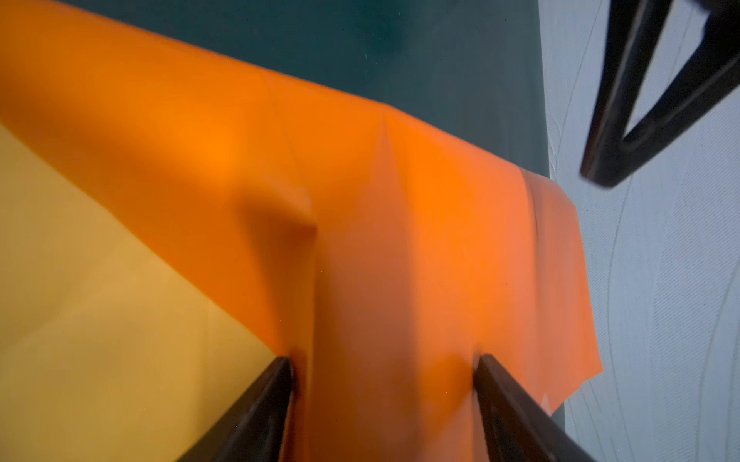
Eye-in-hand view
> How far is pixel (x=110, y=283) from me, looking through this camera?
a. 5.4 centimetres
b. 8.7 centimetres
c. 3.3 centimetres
b
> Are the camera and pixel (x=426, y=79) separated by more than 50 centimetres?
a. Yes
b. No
b
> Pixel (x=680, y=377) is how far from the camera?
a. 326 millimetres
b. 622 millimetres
a
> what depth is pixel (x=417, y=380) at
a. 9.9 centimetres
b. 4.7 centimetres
a
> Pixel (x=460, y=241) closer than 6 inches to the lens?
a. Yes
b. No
a
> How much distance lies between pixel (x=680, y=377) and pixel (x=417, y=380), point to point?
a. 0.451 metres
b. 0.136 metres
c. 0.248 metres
a
